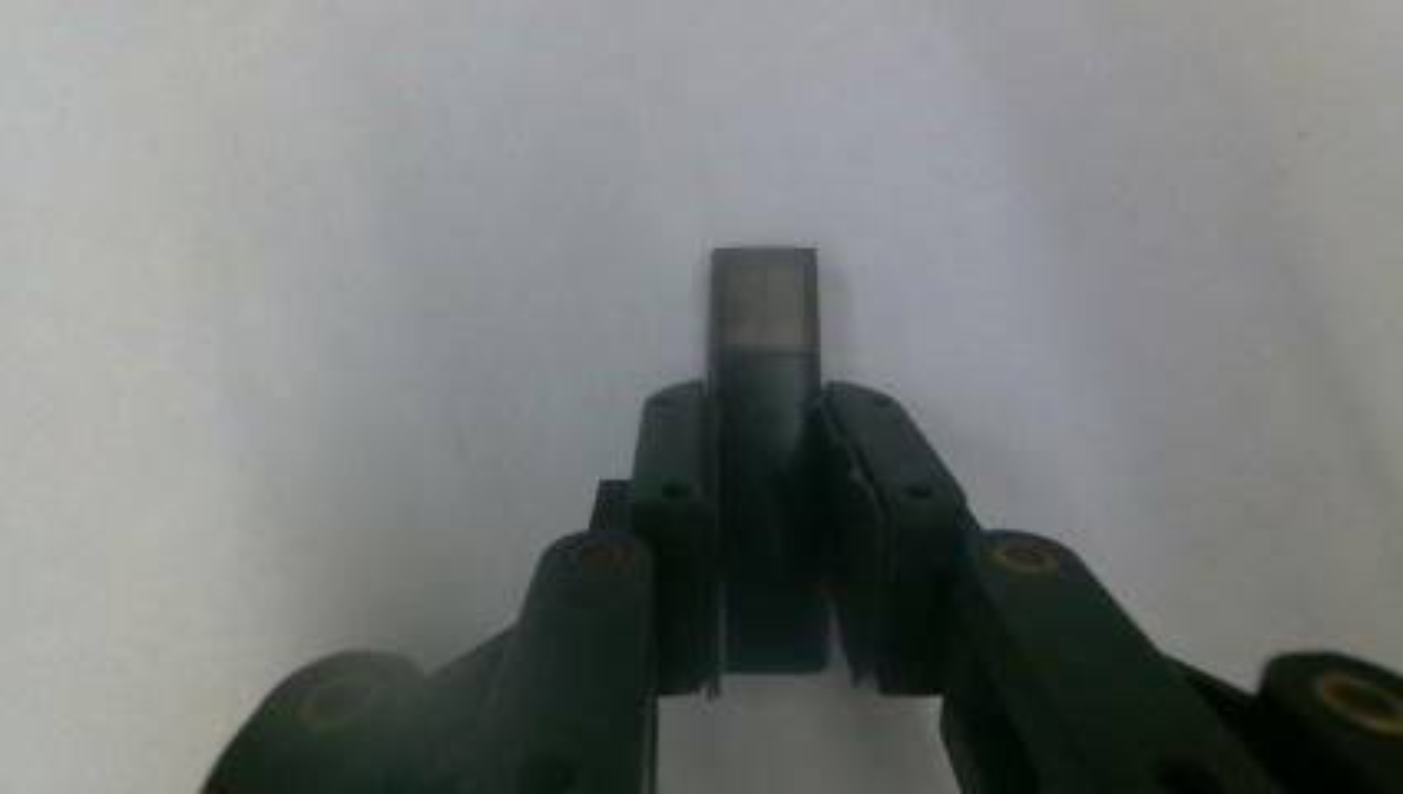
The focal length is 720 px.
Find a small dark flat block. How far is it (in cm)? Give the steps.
Location: (762, 411)
Edge pixels: (761, 248), (774, 671)
Apparent size = √((774 - 761)² + (671 - 248)²) = 423 px
True size ≈ 5.2 cm
Distance = focal length · true size / apparent size = 720 · 5.2 / 423 = 8.9 cm
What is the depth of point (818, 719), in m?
0.111
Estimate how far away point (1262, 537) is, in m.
0.108
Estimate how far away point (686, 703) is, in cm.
11.2
